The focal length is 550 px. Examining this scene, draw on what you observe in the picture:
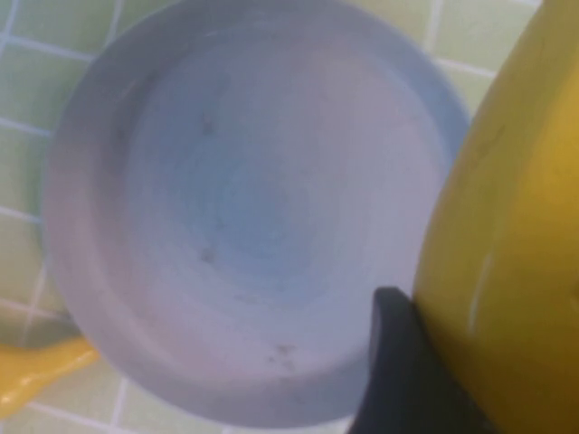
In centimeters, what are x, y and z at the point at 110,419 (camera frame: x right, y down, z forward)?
(-8.2, 8.8, 25.6)

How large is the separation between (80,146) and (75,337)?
0.303ft

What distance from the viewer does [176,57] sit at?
0.904 ft

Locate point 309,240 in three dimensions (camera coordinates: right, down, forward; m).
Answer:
(0.011, 0.005, 0.263)

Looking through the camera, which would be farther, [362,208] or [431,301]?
[362,208]

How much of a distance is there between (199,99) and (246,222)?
6.6 centimetres

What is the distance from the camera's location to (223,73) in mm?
274

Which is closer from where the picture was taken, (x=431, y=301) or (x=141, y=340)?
(x=431, y=301)

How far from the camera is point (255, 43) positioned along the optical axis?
0.276 metres

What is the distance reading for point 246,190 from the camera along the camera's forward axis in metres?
0.267

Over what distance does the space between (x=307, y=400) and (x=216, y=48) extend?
0.177 metres

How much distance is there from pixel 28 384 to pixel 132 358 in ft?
0.146

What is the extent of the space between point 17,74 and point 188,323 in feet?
0.497

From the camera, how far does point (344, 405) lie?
25.3 cm

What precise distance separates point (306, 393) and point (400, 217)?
0.309 ft

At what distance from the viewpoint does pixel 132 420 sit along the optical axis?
256 mm

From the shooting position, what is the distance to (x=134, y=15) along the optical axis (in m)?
0.279

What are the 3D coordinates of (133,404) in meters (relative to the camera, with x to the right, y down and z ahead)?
(-0.072, 0.082, 0.257)

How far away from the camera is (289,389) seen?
0.839 ft

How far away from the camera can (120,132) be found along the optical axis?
271 millimetres

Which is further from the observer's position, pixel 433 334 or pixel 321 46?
pixel 321 46
